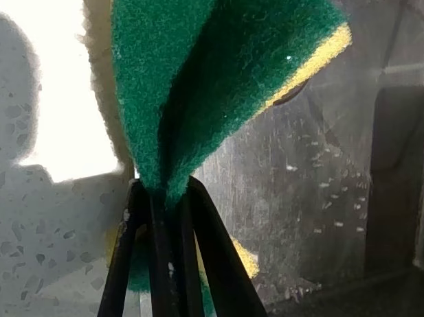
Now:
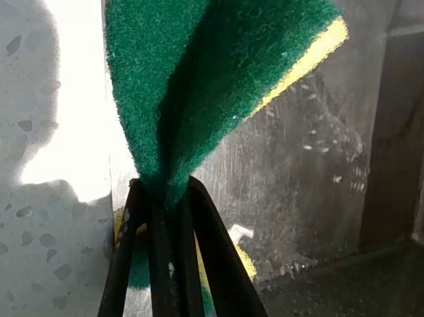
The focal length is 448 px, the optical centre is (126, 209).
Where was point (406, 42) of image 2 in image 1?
[400, 80]
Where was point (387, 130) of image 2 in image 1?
[385, 160]
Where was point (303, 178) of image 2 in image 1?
[305, 205]
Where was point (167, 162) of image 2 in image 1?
on the gripper
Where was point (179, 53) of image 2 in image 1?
moved
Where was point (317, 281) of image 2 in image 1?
[321, 305]
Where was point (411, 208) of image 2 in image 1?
[412, 235]
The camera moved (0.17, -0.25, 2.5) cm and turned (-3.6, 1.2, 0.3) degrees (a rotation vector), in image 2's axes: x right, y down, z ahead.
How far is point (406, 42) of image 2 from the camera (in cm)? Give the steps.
Same point in image 1: (400, 80)
Lens distortion: too large to triangulate
Depth by eye ≈ 42.8 cm
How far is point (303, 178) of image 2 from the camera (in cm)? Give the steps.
Same point in image 1: (305, 205)
Lens distortion: small
With the camera's turn undone = (305, 205) rotated by (3.6, -1.2, -0.3) degrees = (295, 176)
Shift in x = 295 - 303 = -8 px, too small to triangulate
Depth by eye ≈ 41.6 cm
